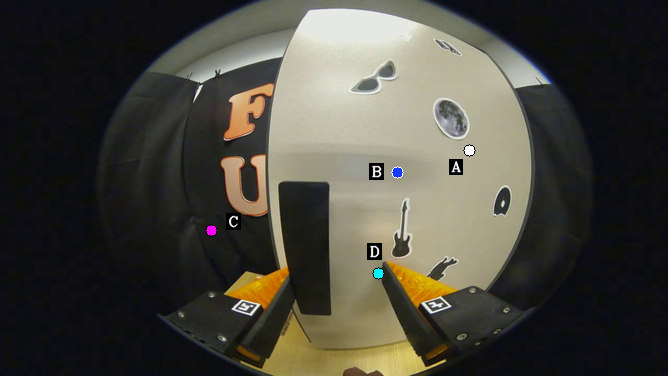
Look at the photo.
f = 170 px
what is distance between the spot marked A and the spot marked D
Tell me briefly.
I get 0.168 m.

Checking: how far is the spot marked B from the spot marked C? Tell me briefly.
Estimated: 0.926 m.

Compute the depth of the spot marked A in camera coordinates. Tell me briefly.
Looks like 0.130 m.

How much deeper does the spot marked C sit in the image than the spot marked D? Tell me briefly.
The gap is 0.539 m.

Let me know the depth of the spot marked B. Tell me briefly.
Around 0.130 m.

